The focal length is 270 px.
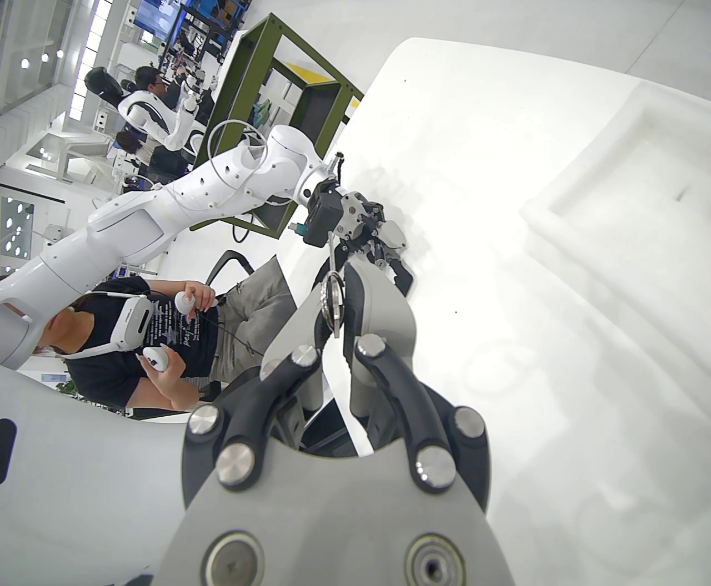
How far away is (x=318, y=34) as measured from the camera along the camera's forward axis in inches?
85.22

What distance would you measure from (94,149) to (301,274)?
17.506 feet

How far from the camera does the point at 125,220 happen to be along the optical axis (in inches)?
16.84

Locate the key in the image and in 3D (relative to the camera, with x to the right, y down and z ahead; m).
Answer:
[333, 299], at (-0.006, 0.007, 0.111)

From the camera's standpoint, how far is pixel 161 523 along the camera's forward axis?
12.43 inches

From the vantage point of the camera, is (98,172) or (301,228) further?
(98,172)

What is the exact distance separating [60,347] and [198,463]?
3.101 ft

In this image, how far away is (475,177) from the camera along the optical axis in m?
0.369

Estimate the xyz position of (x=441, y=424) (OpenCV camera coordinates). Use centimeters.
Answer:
(2.4, 3.7, 6.8)

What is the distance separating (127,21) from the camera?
11.283 ft

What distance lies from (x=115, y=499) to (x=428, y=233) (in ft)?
1.798

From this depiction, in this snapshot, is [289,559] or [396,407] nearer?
[289,559]

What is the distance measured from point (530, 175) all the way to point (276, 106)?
7.991ft

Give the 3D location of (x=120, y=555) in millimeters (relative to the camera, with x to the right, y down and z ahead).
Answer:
(-261, 313, 266)

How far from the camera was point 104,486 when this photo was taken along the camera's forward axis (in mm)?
302

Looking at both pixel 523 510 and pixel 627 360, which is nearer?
pixel 627 360

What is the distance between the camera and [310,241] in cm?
36.6

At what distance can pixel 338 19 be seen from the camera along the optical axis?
78.17 inches
